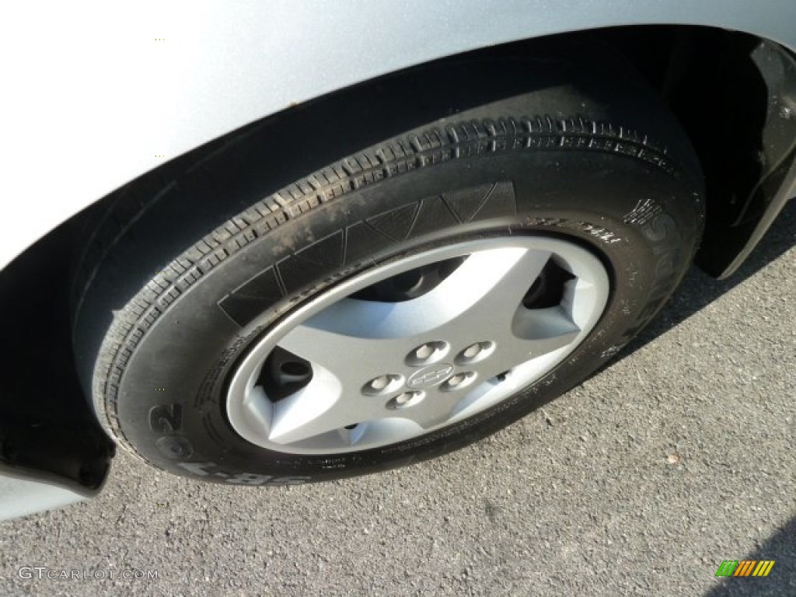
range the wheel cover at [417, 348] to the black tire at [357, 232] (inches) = 7.7
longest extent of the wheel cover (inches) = 15.8
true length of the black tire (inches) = 21.8
